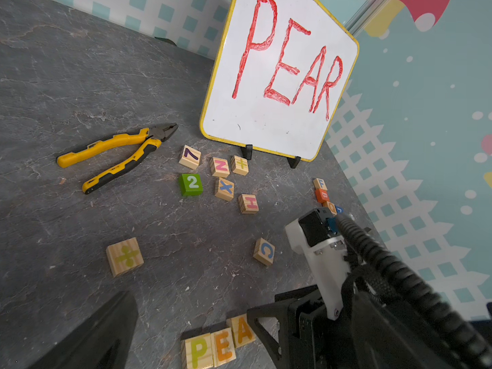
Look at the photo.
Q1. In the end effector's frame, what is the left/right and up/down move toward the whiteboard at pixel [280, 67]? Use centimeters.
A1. 7.3 centimeters right / 6.6 centimeters up

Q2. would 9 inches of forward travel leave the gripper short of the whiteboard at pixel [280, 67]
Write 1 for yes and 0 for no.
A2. 1

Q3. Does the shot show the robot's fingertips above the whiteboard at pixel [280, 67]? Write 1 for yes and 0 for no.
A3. 0

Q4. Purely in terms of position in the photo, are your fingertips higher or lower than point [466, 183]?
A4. lower

